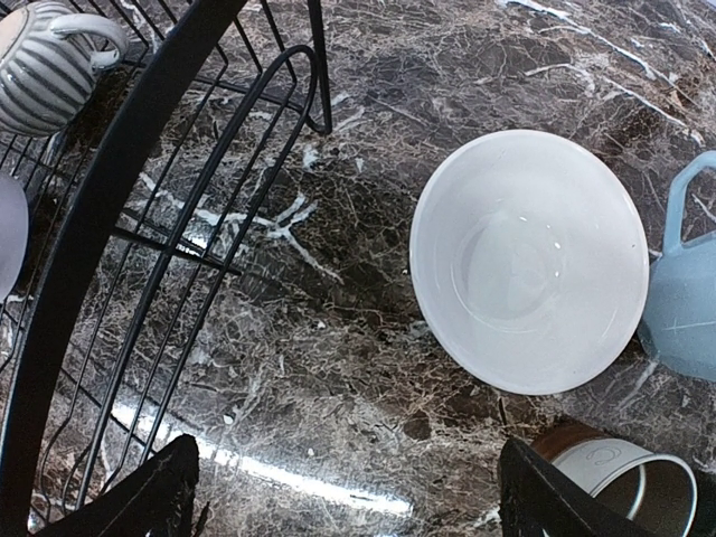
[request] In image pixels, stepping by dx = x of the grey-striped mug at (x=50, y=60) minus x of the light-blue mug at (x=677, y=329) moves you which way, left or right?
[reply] left
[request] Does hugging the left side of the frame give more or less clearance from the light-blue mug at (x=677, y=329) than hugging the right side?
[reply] more
